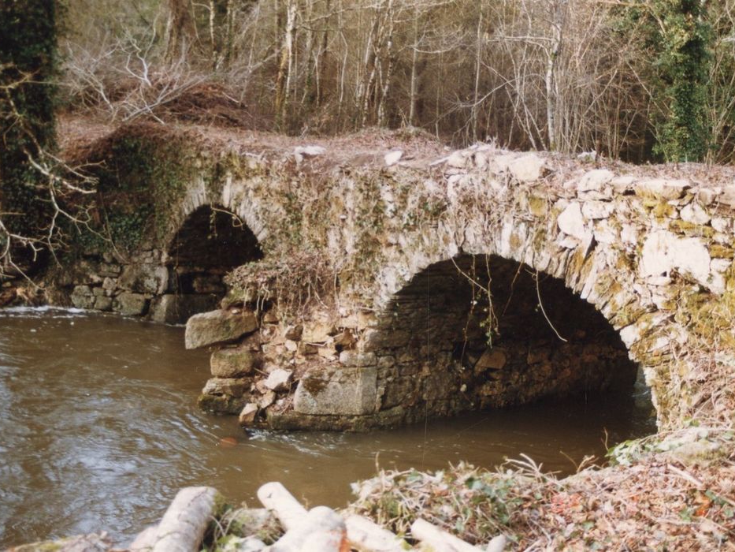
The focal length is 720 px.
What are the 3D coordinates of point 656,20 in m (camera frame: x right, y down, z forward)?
(5.74, -5.06, 14.20)

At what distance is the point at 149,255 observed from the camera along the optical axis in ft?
39.5

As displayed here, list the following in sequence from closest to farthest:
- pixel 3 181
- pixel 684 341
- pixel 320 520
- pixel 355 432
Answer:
pixel 320 520, pixel 684 341, pixel 355 432, pixel 3 181

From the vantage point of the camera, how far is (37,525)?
5.55m

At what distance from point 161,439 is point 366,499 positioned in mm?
4232

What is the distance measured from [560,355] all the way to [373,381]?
2794 millimetres

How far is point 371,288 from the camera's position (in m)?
7.75

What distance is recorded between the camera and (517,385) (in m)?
8.94

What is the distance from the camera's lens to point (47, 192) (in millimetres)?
11869

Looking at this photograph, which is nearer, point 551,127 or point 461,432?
point 461,432

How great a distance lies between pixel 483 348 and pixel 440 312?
88cm

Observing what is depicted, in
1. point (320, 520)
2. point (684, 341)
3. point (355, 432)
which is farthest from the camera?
point (355, 432)

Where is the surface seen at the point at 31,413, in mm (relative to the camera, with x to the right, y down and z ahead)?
(-3525, 1441, 7610)

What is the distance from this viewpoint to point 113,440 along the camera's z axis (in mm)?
7164

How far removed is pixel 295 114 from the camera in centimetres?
1670

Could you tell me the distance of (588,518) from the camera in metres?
3.48

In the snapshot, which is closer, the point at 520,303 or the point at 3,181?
the point at 520,303

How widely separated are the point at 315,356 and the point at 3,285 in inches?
253

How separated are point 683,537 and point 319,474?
4092 millimetres

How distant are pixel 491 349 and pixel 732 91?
9.79 m

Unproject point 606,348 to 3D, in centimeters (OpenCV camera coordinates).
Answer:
(319, 97, 957)

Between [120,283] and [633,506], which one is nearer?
[633,506]

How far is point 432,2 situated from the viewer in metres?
14.9
